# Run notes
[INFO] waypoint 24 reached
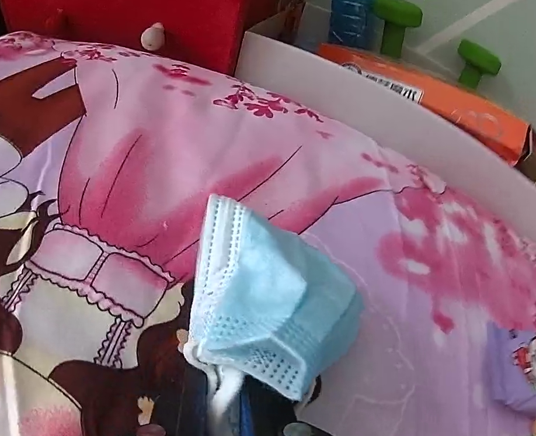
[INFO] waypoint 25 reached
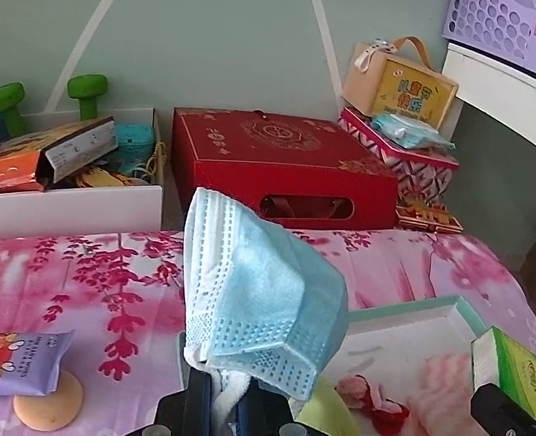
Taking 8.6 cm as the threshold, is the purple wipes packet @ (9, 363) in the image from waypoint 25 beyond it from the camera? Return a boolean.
True

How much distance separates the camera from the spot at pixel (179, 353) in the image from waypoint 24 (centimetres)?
12 cm.

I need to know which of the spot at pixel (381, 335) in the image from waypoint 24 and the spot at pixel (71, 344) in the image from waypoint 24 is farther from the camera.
The spot at pixel (381, 335) in the image from waypoint 24.

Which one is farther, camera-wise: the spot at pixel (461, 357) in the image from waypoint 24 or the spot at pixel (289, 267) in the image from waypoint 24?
The spot at pixel (461, 357) in the image from waypoint 24.

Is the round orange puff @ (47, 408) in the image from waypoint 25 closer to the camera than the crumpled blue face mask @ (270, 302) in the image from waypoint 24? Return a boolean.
False

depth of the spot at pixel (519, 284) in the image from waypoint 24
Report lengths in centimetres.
23 cm.

